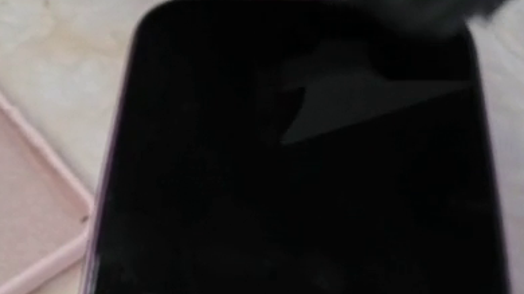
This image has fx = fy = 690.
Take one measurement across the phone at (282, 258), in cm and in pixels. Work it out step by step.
Real size: about 6.6 cm
Edges: (92, 258), (503, 258)
Size in the image = 503 - 92 = 411 px
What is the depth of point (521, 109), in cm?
33.0
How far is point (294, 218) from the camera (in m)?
0.11
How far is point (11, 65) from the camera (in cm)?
27.2
